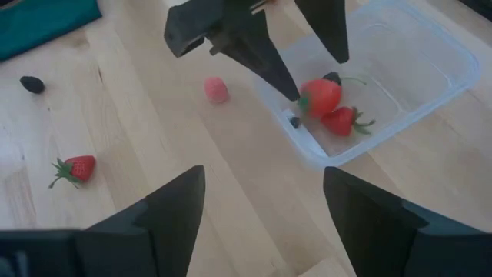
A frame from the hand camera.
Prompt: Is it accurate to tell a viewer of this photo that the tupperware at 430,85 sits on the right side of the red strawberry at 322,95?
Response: yes

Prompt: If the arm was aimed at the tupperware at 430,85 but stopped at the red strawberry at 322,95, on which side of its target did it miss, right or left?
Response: left

